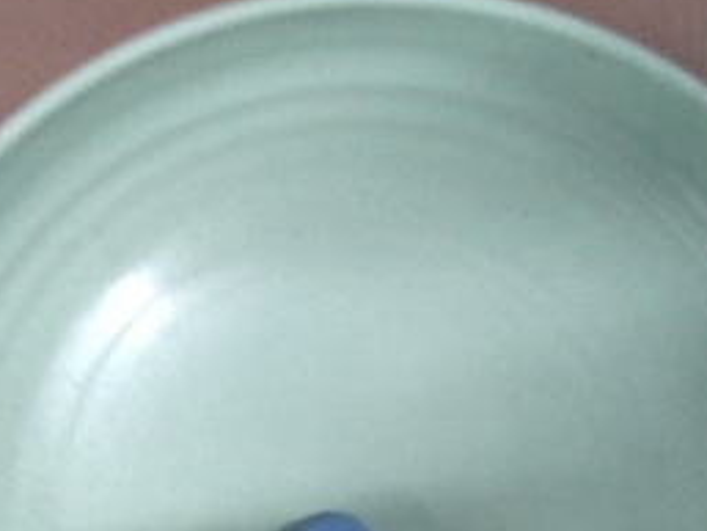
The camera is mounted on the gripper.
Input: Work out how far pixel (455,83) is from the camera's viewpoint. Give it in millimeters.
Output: About 199 mm
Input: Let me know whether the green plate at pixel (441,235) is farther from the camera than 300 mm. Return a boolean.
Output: False
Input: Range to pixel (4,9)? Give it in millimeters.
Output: About 206 mm
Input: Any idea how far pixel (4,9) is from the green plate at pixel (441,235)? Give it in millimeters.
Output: About 94 mm
